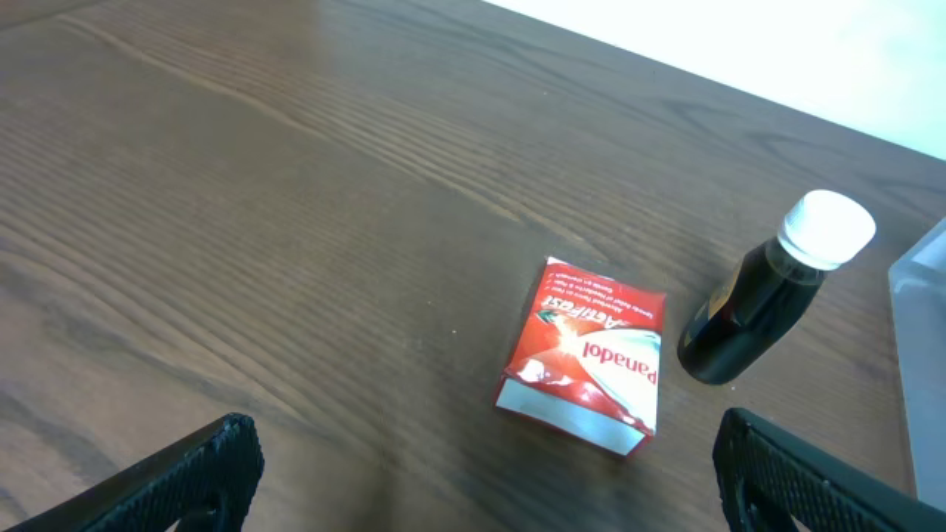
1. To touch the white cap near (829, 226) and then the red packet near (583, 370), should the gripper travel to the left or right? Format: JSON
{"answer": "left"}
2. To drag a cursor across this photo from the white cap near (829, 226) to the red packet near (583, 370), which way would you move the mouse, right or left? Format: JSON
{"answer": "left"}
